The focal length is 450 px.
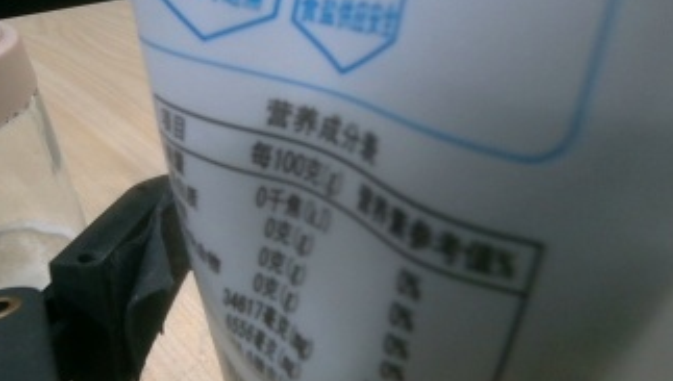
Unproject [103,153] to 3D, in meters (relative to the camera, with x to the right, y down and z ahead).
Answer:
(-0.130, -0.021, 0.246)

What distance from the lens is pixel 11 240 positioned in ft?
0.423

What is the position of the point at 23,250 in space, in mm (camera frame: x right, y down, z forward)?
(-95, 18, 133)

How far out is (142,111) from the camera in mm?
284

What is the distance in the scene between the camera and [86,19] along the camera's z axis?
43.9 cm

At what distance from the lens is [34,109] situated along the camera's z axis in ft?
0.417

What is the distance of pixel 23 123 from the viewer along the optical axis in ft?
0.396

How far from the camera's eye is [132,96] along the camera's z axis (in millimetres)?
302

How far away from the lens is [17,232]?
130 mm

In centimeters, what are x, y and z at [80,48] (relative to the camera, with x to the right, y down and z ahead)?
(-22.1, -12.2, 37.2)

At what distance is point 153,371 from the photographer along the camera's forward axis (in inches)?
5.66

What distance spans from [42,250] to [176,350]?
53mm

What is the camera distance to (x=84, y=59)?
1.167 ft
